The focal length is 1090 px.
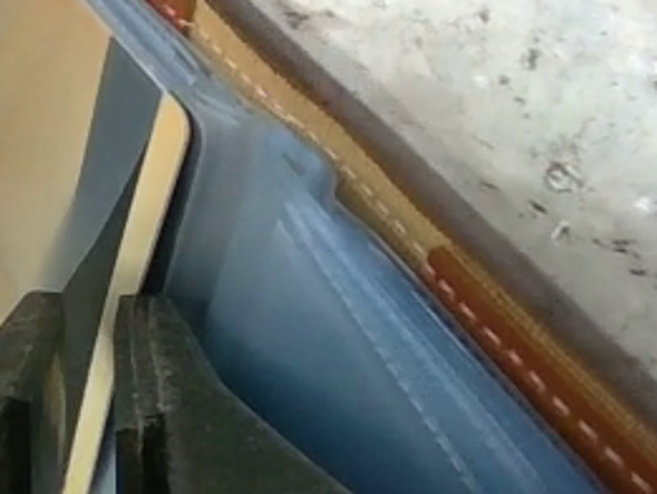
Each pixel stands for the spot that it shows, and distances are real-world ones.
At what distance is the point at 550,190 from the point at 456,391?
22mm

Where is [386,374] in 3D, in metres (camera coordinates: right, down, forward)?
(0.005, 0.013, 0.116)

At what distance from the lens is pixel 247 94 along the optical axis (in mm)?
130

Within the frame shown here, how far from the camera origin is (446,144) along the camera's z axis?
11.9 centimetres

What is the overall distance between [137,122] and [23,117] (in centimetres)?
3.3

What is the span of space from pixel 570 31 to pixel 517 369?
0.032m

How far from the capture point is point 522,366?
109 millimetres

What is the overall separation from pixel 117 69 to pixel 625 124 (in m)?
0.066

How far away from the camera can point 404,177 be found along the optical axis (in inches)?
4.89

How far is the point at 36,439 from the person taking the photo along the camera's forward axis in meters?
0.101

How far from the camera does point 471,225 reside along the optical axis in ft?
0.391

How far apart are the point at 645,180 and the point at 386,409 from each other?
0.113 ft

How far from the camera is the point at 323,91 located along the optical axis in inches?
5.11

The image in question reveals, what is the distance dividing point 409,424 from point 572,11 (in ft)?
0.143

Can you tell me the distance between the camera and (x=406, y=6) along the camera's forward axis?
11.8cm

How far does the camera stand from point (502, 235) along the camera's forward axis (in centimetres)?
11.7

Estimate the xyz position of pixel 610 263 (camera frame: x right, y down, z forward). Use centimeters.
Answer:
(2.6, 0.1, 10.9)

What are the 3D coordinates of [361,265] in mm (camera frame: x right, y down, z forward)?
(3, 2, 117)
